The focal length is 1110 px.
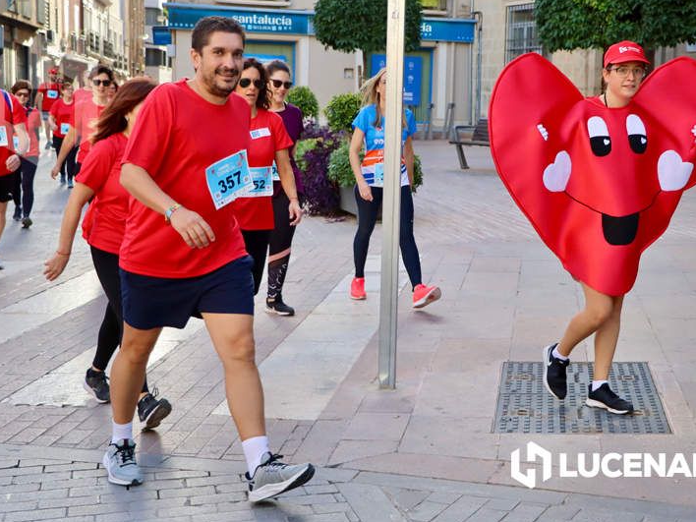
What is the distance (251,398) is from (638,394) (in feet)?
7.24

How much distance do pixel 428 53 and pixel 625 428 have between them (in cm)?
3211

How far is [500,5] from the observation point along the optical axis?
3206 cm

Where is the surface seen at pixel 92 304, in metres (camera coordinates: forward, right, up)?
(8.04, -1.85, -0.31)

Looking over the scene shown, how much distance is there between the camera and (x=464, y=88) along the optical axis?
35.8m

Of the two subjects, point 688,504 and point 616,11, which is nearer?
point 688,504

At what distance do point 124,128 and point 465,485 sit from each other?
214cm

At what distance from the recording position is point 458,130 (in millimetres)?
20738

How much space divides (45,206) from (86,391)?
918cm

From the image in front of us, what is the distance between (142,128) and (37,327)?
12.2 ft

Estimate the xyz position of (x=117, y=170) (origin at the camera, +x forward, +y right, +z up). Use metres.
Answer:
(4.86, -1.01, 0.40)

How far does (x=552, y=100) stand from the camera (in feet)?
16.3

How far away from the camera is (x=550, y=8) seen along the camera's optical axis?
69.4ft

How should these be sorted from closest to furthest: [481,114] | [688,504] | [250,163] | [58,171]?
1. [688,504]
2. [250,163]
3. [58,171]
4. [481,114]

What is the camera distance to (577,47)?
21.2m

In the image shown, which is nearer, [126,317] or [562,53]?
[126,317]

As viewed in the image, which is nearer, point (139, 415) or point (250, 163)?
point (139, 415)

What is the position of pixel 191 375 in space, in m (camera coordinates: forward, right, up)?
(6.01, -0.85, -0.62)

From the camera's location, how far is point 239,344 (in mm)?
3998

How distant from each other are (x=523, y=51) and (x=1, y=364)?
25.9 m

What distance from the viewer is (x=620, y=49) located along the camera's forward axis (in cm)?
480

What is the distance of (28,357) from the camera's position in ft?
21.1

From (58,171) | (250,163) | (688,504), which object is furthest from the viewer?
(58,171)
